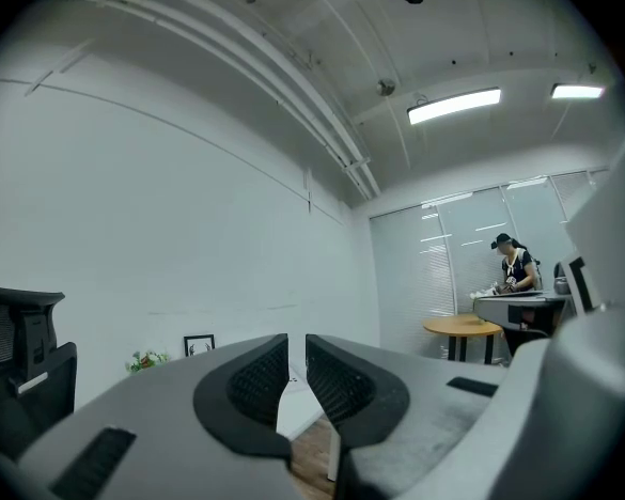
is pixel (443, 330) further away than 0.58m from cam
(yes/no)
yes
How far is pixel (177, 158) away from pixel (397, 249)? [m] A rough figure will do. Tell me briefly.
Around 2.8m.
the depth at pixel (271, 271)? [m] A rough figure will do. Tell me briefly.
Close to 1.2m.
